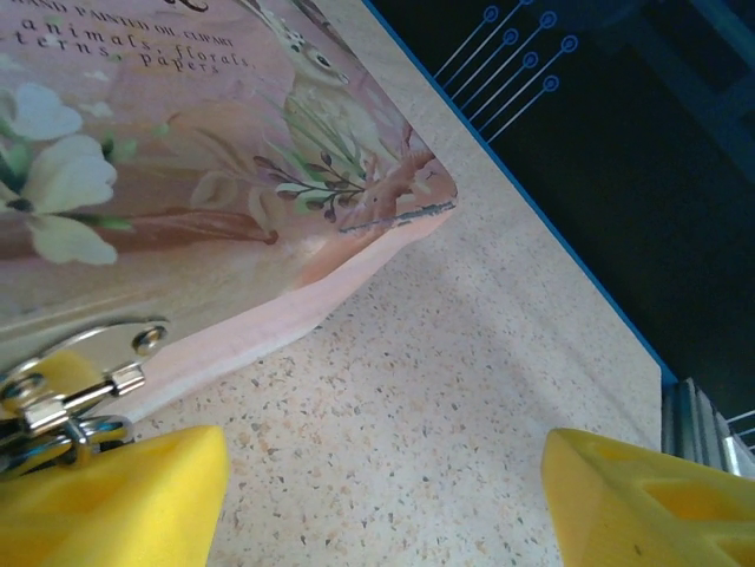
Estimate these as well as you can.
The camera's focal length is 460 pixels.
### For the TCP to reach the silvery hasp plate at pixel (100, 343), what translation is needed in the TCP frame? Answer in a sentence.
37 mm left, 39 mm up and 19 mm back to get there.

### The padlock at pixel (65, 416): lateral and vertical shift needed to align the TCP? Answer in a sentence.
Move 42 mm left and 30 mm up to align with the padlock at pixel (65, 416).

